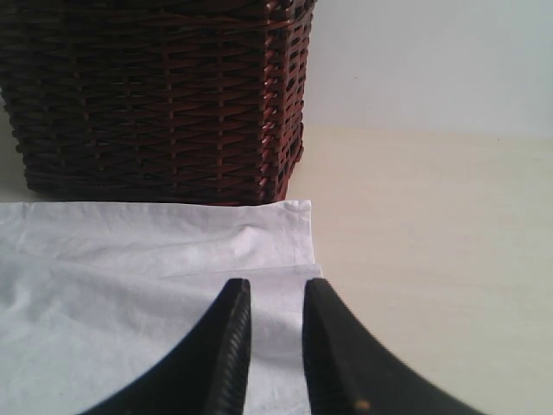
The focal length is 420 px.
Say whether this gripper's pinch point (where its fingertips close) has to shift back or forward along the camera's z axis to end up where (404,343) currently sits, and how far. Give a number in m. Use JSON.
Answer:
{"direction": "forward", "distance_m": 0.196}

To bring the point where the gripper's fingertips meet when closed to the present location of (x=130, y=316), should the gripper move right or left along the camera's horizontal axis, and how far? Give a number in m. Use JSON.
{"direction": "left", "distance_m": 0.110}

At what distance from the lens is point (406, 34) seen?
22.24 inches

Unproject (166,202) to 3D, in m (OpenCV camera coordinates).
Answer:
(-0.113, 0.012, 0.440)

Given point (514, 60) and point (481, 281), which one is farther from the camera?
point (514, 60)

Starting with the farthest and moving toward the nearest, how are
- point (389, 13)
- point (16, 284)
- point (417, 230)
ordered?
point (389, 13), point (417, 230), point (16, 284)

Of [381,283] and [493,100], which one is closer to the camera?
[381,283]

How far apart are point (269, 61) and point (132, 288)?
212 mm

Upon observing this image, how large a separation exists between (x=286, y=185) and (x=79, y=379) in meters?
0.27

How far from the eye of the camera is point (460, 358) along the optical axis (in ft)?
1.01

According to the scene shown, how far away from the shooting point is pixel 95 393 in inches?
10.74

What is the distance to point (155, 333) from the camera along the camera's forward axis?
31.2 cm

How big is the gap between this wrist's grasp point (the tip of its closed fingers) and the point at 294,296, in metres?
0.23

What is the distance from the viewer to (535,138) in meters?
0.62

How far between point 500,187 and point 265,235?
0.30 metres

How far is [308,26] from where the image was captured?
424 mm

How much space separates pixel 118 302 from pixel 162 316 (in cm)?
3.7

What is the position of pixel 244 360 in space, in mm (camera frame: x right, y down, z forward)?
(-8, 41, 104)

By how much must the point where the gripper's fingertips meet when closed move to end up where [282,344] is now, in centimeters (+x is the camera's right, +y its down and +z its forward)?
(0.4, 7.6, 18.7)

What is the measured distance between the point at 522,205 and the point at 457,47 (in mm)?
227

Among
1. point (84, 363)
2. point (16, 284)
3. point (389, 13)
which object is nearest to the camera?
point (84, 363)

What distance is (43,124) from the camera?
0.41 metres

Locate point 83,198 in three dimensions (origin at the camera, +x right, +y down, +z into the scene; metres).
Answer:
(-0.201, 0.007, 0.448)

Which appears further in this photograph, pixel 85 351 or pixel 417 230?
pixel 417 230

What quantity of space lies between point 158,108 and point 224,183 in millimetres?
93

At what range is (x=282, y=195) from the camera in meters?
0.46

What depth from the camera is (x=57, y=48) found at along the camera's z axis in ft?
1.17
